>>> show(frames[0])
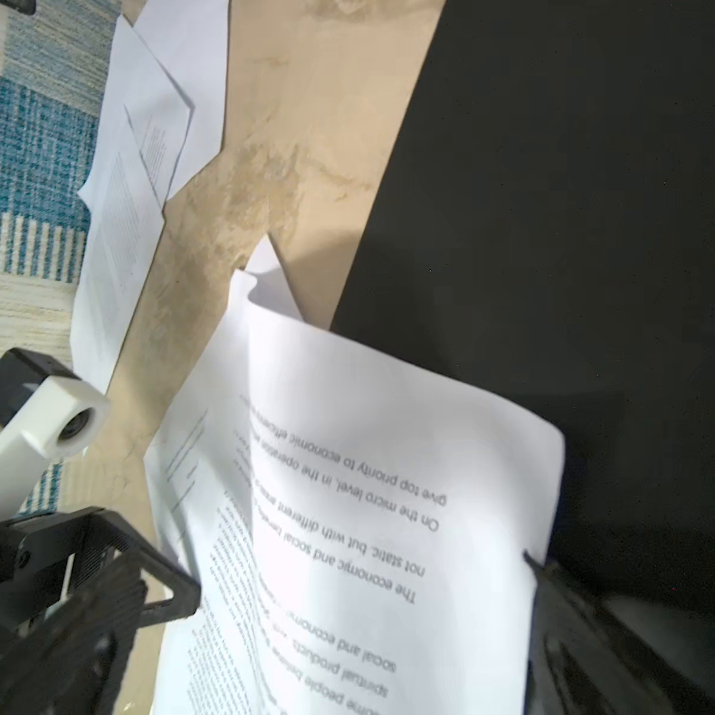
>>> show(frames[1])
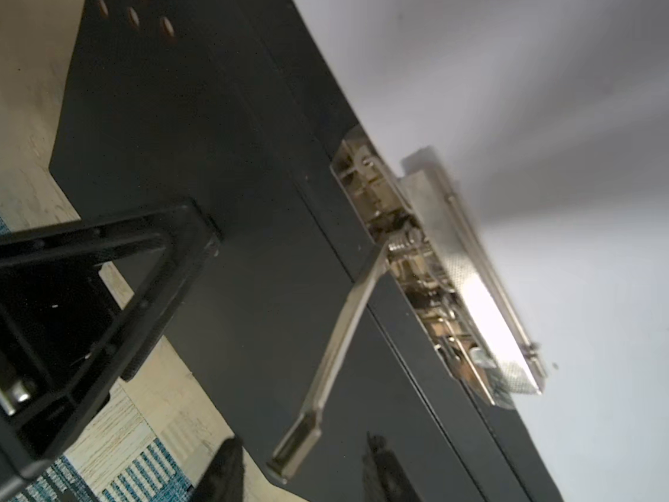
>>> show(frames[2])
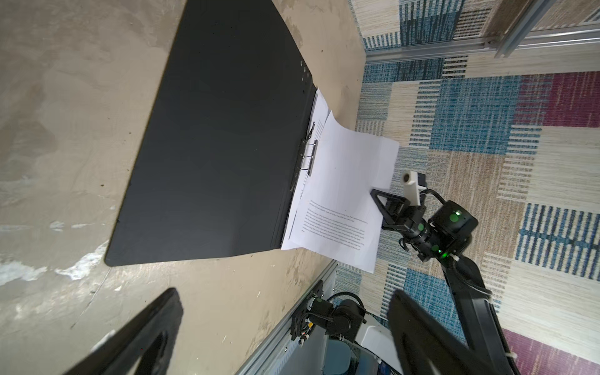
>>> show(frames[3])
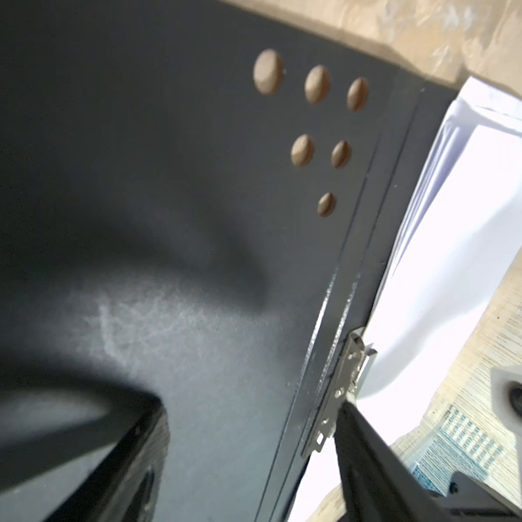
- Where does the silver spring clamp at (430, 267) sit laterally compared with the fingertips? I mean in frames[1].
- right: 4.0 cm
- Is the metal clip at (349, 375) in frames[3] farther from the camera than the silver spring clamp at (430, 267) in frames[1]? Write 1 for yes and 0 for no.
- 1
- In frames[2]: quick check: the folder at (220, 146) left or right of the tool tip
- left
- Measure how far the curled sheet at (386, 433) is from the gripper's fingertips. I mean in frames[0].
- 4.8 cm
